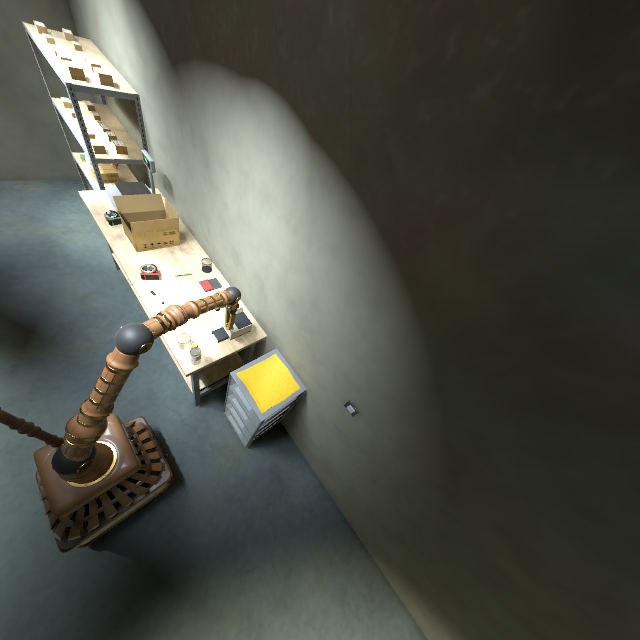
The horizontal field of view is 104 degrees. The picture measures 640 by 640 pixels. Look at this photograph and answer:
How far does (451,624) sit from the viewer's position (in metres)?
1.573

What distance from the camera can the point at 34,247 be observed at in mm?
2611

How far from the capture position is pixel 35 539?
5.028 ft

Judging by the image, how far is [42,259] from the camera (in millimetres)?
2566

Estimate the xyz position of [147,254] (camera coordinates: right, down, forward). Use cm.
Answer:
(-139.5, -53.0, 199.2)

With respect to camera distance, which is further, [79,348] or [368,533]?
[79,348]

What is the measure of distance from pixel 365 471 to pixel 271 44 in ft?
7.376

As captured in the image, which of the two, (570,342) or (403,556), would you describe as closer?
(570,342)

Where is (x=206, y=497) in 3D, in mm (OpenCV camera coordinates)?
(-886, 1386, 1924)

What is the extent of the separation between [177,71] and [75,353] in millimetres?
2327

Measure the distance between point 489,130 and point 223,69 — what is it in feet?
4.303

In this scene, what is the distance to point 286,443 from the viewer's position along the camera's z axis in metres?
2.348

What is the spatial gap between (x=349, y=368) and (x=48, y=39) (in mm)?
3462

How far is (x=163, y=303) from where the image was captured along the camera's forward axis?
1.786 meters

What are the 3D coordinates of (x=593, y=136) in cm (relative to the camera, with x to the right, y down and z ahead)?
(56.4, -37.9, 50.8)

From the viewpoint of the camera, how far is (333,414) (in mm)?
1664

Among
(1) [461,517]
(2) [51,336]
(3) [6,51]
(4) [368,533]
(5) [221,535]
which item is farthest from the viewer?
(3) [6,51]

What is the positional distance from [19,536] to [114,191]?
8.367 ft

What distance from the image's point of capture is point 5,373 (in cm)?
194.0

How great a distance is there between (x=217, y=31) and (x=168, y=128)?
3.210 ft

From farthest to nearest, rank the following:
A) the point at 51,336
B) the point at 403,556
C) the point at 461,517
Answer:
the point at 51,336 → the point at 403,556 → the point at 461,517

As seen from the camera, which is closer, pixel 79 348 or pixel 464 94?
pixel 464 94

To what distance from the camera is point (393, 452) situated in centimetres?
135.4
